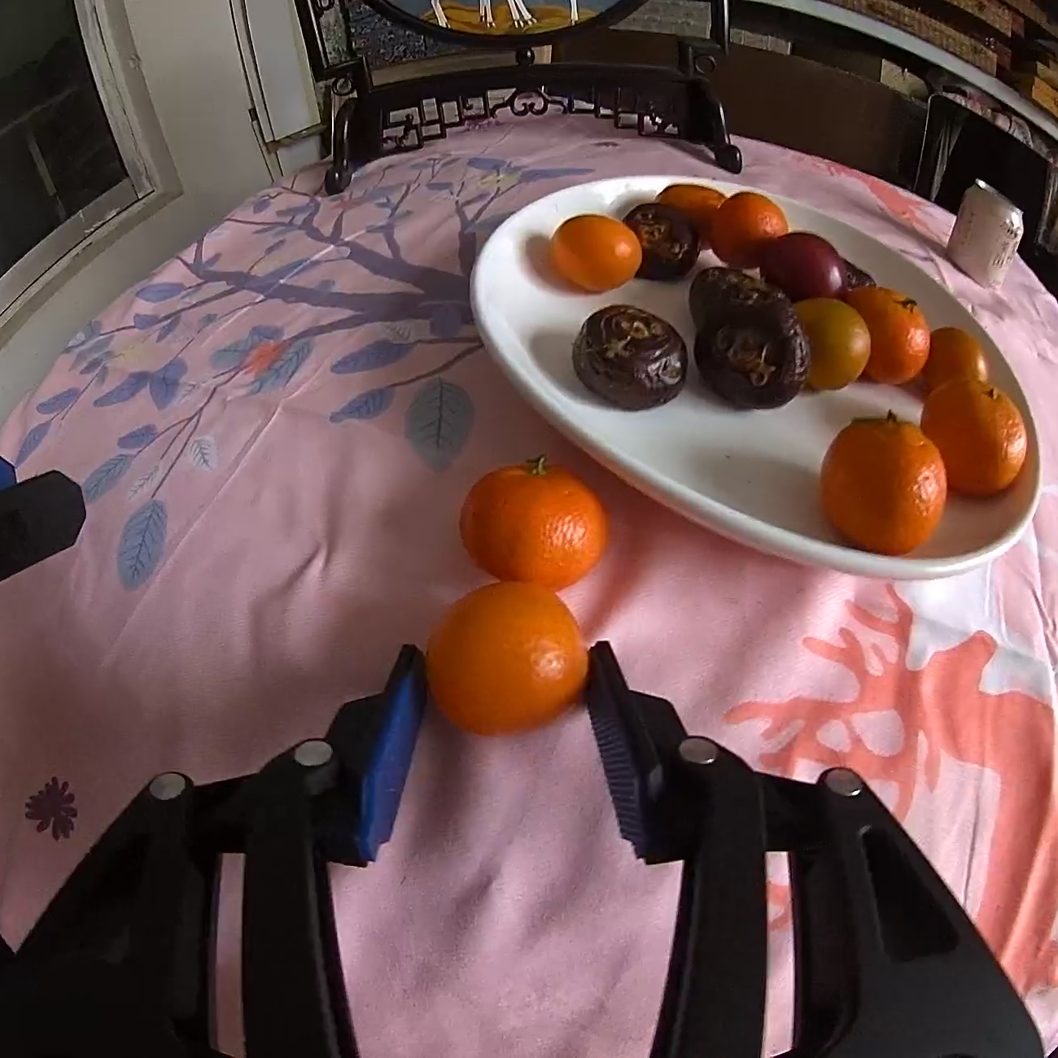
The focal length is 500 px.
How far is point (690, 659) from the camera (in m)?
0.122
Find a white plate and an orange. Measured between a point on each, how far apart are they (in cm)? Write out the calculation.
White plate: pixel (736, 472), depth ≈ 14.4 cm
Orange: pixel (505, 652), depth ≈ 10.0 cm
Offset across the image ≈ 8.4 cm
Depth offset = 14.4 − 10.0 = 4.4 cm
Distance = √(offset across the image² + depth offset²) = √(8.4² + 4.4²) = 9.5 cm
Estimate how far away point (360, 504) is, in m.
0.158
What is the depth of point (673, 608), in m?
0.131
